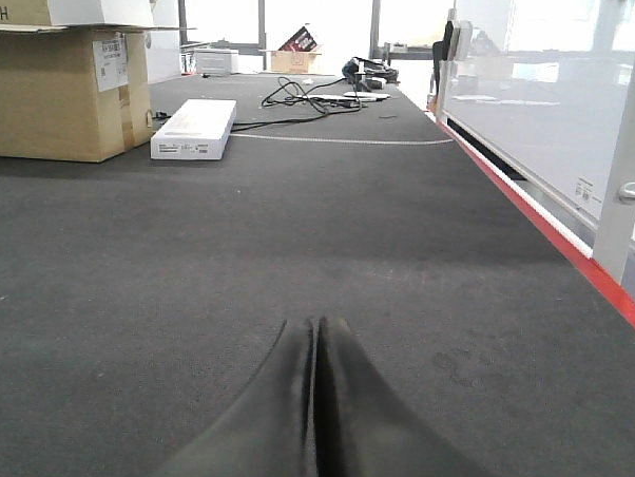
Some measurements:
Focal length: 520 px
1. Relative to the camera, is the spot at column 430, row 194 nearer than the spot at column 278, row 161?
Yes
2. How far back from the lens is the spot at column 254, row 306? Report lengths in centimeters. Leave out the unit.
50.6
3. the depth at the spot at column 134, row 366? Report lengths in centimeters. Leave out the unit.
41.2
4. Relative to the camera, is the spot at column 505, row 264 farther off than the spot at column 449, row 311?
Yes
